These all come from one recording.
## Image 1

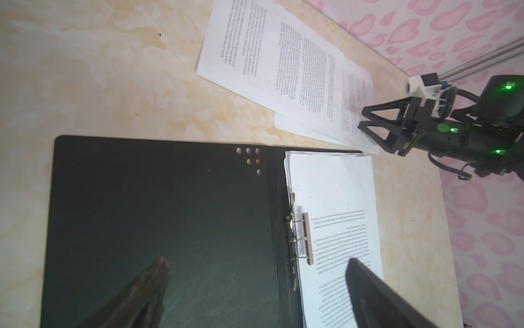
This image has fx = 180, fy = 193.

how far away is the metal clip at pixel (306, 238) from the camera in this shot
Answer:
27.2 cm
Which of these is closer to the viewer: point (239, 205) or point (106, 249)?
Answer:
point (106, 249)
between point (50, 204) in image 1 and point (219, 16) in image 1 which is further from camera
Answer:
point (219, 16) in image 1
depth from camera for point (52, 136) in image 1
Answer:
17.4 cm
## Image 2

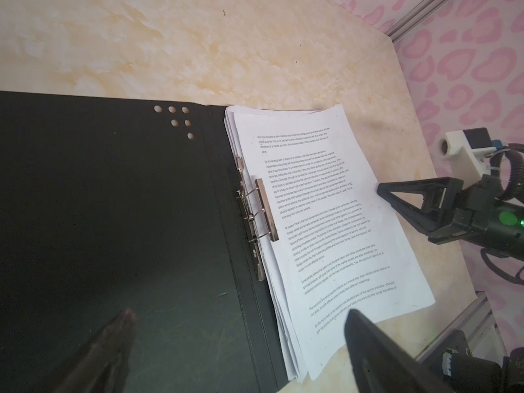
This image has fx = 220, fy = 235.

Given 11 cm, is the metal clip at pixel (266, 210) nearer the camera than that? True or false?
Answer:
false
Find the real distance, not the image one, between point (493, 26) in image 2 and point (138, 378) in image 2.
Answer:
93.8 cm
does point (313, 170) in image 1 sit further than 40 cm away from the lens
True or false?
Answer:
false
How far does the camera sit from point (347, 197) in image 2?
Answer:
37.9 cm
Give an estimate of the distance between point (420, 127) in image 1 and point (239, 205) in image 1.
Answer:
32.2 cm
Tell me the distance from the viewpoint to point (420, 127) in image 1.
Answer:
30.7 cm
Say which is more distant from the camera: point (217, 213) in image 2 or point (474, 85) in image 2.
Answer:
point (474, 85) in image 2
